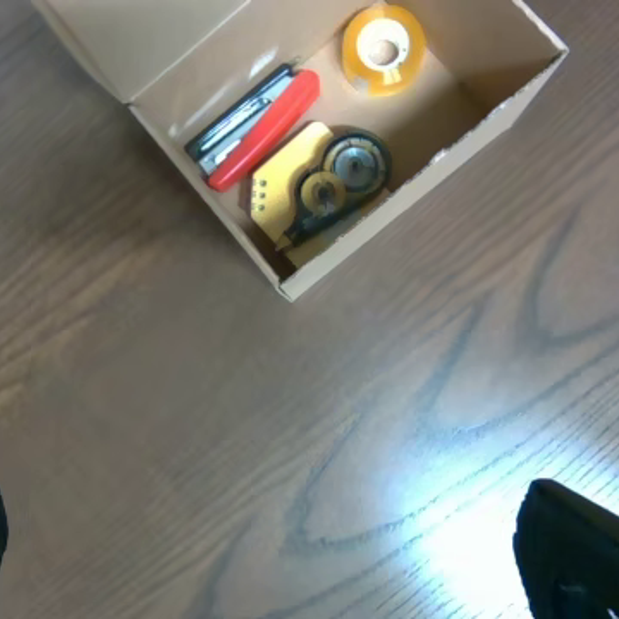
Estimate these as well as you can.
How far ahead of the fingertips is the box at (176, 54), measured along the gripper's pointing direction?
10.5 in

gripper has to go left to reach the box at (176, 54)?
yep

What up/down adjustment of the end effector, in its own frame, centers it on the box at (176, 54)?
up: 2.5 in

